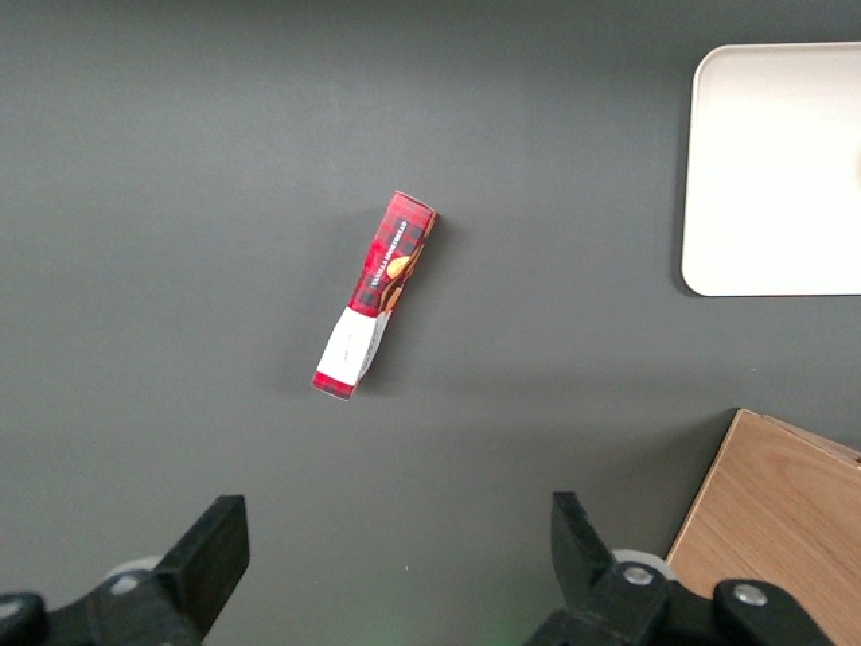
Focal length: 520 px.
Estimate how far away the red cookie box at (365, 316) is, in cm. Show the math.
True size ≈ 21.0 cm
Edge pixels: (331, 394), (416, 201)
Apparent size = √((416 - 331)² + (394 - 201)²) = 211 px
Distance from the camera = focal length · true size / apparent size = 520 · 21.0 / 211 = 51.8 cm
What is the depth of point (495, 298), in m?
0.60
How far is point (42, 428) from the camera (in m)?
0.64
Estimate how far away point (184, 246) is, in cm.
59.8
